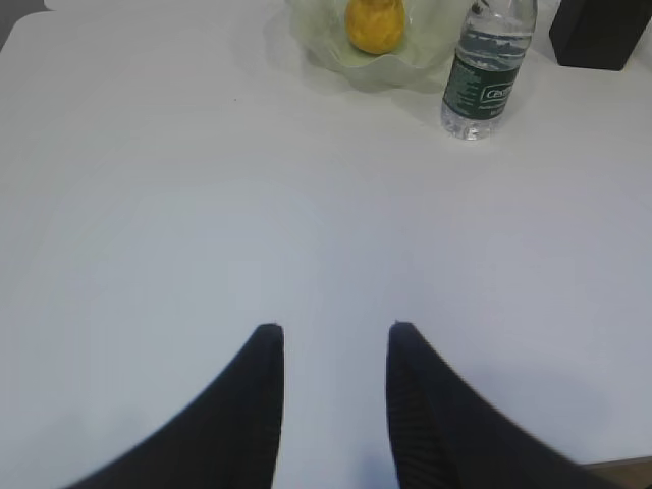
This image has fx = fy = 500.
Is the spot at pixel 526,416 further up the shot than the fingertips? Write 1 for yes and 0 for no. 0
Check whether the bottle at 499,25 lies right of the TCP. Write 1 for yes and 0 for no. 1
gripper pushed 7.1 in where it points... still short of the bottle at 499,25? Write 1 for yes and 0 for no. 1
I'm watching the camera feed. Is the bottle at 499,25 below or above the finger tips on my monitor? above
